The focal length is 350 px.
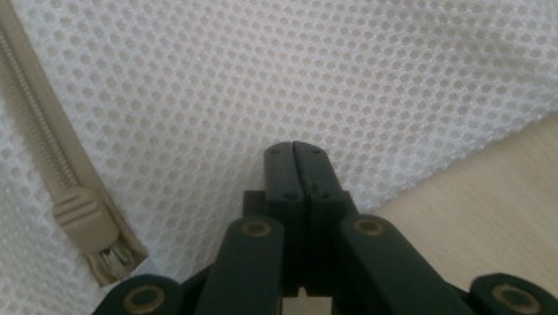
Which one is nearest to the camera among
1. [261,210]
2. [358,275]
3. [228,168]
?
[358,275]

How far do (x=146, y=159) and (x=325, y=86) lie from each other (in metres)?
0.059

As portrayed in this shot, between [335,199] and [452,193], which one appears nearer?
[335,199]

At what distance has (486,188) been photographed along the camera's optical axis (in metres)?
0.129

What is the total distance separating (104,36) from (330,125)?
71mm

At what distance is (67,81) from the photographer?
91mm

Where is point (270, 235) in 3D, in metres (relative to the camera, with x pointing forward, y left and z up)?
(0.068, 0.002, -0.015)

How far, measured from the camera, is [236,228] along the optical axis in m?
0.070

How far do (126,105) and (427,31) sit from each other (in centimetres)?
9.3

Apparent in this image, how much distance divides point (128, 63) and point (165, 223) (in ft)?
0.150

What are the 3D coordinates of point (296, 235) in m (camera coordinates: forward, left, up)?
(0.076, -0.004, -0.017)

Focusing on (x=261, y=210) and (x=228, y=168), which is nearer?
(x=261, y=210)

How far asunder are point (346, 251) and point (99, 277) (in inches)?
2.75

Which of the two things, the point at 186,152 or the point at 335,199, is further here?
the point at 186,152

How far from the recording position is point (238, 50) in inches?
4.13

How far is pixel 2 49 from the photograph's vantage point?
92mm

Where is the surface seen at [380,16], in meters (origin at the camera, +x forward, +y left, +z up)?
(0.111, -0.032, 0.044)

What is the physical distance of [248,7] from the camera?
0.350 feet

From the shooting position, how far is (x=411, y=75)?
11.4cm

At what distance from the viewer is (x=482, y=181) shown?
0.129 metres

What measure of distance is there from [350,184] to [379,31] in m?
0.049

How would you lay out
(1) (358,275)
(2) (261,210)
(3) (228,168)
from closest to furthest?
(1) (358,275), (2) (261,210), (3) (228,168)

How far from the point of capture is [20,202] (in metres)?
0.092
